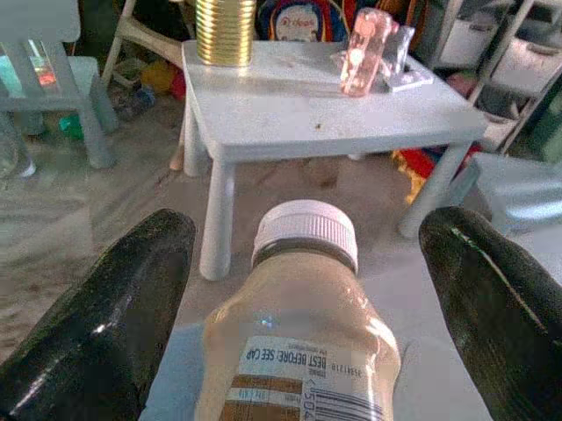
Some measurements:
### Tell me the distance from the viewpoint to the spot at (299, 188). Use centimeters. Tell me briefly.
It's about 128 centimeters away.

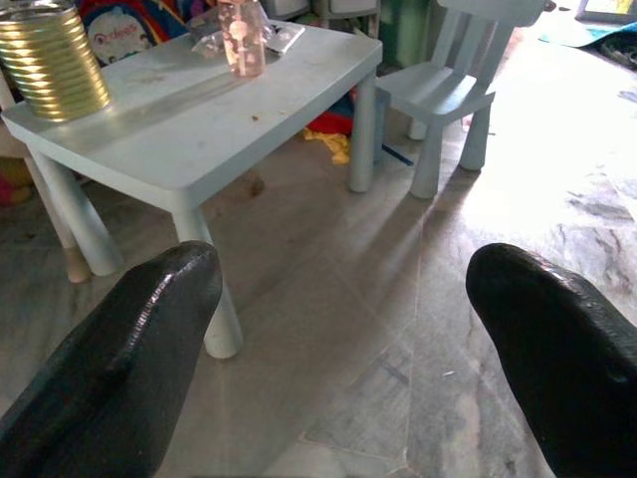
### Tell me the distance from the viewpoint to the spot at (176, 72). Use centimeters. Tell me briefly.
It's about 90 centimeters away.

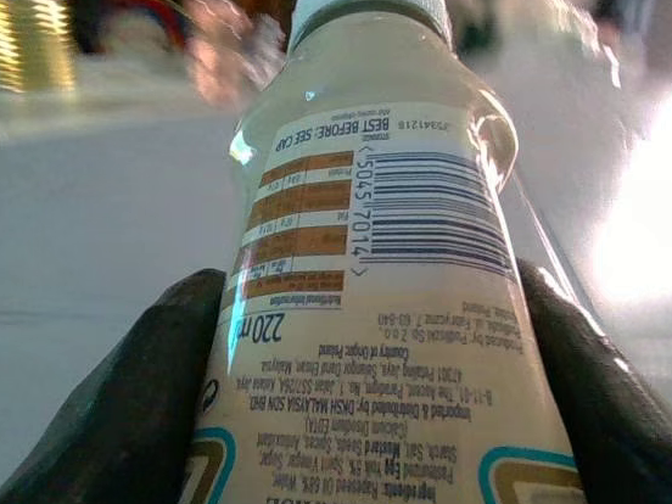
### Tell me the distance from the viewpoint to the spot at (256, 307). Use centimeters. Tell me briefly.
It's about 7 centimeters away.

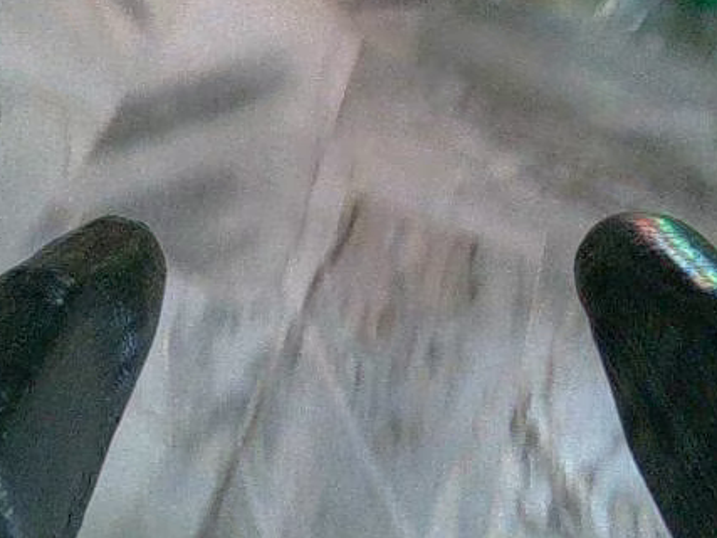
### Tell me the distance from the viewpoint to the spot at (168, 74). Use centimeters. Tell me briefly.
It's about 105 centimeters away.

